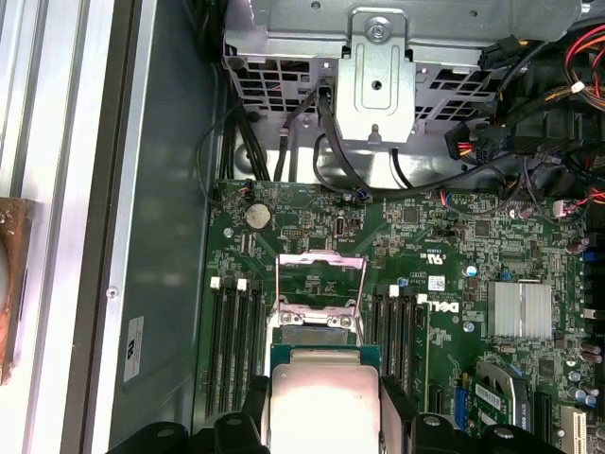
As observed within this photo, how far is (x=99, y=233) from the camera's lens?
15.3cm

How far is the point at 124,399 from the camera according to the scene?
178 mm

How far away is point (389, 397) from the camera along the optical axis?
0.421 feet

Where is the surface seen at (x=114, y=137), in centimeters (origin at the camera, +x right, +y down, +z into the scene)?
(-7.9, -4.0, 15.7)

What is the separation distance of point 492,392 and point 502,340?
64 mm

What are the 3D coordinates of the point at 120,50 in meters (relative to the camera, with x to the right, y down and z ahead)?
(-0.079, -0.079, 0.161)

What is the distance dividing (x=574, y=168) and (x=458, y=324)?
14.0 centimetres

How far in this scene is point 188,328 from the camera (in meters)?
0.276

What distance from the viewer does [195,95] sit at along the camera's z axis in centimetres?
25.4

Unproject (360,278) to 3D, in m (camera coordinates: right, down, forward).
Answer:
(0.046, 0.037, 0.298)

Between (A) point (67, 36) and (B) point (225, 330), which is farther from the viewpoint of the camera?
(A) point (67, 36)

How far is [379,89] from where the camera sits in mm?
229

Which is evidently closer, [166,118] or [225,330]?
[166,118]

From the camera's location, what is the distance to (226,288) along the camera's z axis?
0.935 ft

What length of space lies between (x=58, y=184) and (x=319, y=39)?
0.861ft

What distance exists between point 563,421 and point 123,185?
0.343 m

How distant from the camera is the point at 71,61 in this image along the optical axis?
1.135ft

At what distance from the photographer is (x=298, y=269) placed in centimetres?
30.0

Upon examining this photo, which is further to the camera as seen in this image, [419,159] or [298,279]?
[419,159]

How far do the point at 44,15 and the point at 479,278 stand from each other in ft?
1.507

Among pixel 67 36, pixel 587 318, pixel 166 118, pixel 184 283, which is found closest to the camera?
pixel 166 118

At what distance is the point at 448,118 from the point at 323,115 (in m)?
0.135

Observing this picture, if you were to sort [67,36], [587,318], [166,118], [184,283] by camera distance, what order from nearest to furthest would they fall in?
1. [166,118]
2. [184,283]
3. [587,318]
4. [67,36]
